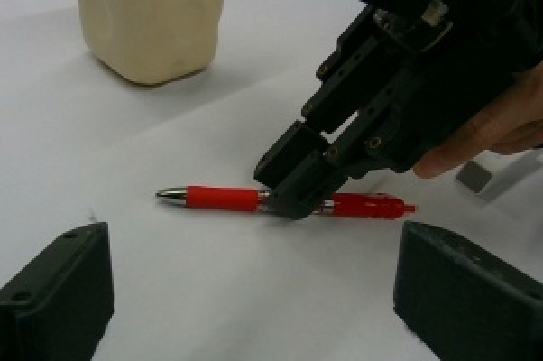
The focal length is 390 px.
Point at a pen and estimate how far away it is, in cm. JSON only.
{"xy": [220, 195], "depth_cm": 21.0}
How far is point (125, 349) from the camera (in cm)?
15.7
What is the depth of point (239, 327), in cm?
17.0
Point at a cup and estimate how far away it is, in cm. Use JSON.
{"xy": [150, 35], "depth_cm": 25.2}
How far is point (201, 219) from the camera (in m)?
0.210
